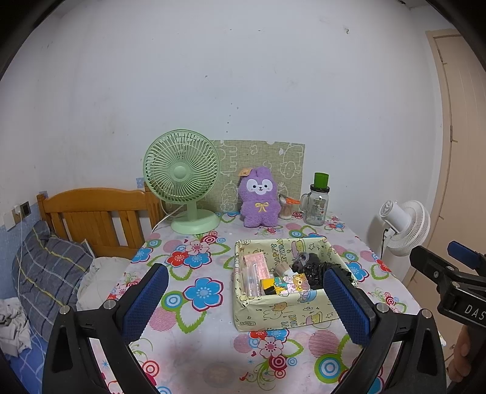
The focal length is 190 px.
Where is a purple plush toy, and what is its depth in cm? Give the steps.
Pixel: (257, 189)
Edge pixels: (241, 199), (276, 195)
Size in pixels = √((276 - 241)² + (199 - 195)²) = 35 px
Physical size ≈ 12.4 cm
Depth = focal length × physical size / size in pixels = 190 × 12.4 / 35 = 67.3 cm
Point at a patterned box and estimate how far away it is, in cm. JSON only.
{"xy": [306, 307], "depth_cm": 25.0}
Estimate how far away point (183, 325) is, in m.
0.278
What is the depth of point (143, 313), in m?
0.073
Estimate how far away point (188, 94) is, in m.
0.578
